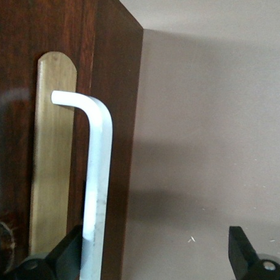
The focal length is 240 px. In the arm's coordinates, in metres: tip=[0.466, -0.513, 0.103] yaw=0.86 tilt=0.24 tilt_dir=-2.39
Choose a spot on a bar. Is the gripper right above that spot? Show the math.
Bar: pixel (95, 196)
Going straight down, the gripper lands at: (188, 196)
Gap right in the image ≈ -0.025 m
Gap up in the image ≈ 0.039 m
Image right, in the arm's axes = (cos(yaw), sin(yaw)) = (cos(0.86), sin(0.86)) = (0.652, 0.758)
Image up, in the arm's axes = (-sin(yaw), cos(yaw)) = (-0.758, 0.652)
Move = gap right × image right + gap up × image up = -0.025 × (0.652, 0.758) + 0.039 × (-0.758, 0.652) = (-0.046, 0.006) m
Goal = tip + move = (0.466, -0.513) + (-0.046, 0.006) = (0.420, -0.507) m
Distance to move = √((-0.046)² + 0.006²) = 0.046 m
Lined up (within 0.02 m)? 0.046 ≥ 0.02, so no
